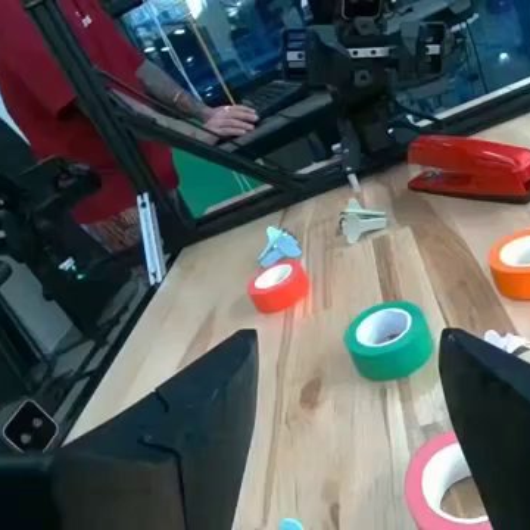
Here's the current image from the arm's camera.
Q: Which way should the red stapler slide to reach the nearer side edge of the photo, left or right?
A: Right.
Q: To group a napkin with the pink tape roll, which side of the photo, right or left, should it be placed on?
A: Right.
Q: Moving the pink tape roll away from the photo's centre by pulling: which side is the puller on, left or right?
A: Right.
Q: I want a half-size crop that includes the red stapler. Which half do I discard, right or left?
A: Left.
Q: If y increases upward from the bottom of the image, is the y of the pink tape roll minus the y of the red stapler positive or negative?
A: Negative.
